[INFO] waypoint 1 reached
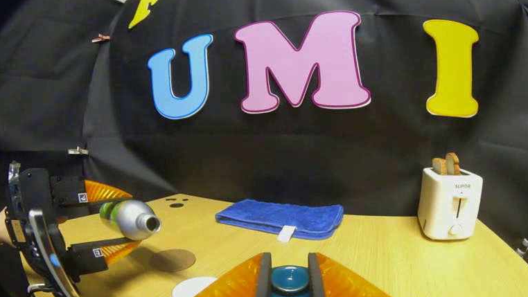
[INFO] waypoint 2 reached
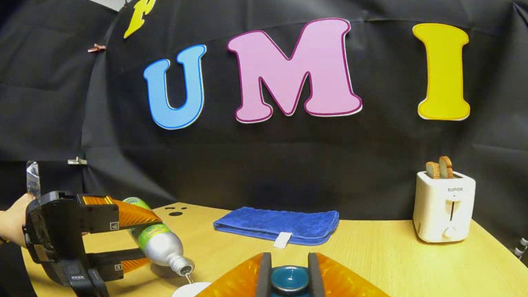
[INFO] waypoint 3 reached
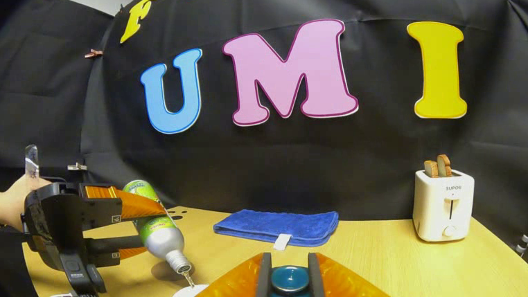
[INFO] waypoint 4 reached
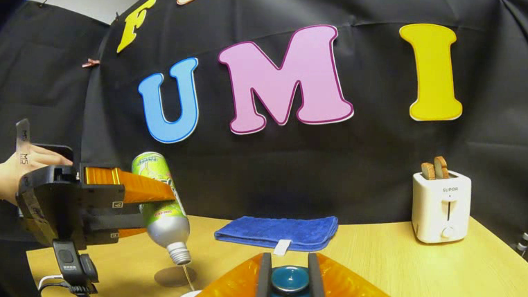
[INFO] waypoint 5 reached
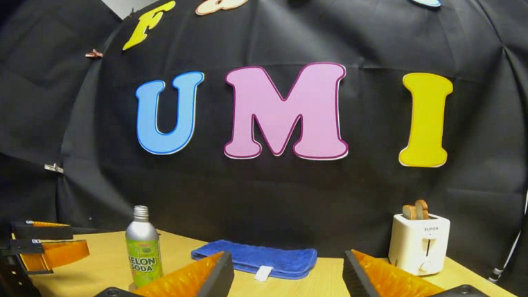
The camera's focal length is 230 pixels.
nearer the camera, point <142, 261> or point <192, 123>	Point <142, 261>
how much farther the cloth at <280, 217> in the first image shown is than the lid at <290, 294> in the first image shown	0.522 m
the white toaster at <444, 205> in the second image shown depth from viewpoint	0.328 m
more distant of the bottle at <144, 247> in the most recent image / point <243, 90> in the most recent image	Point <243, 90> in the most recent image
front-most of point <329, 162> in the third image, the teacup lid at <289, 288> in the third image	The teacup lid at <289, 288> in the third image
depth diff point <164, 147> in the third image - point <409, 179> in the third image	0.372 m
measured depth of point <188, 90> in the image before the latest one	0.795 m
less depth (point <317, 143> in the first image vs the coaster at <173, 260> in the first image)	The coaster at <173, 260> in the first image
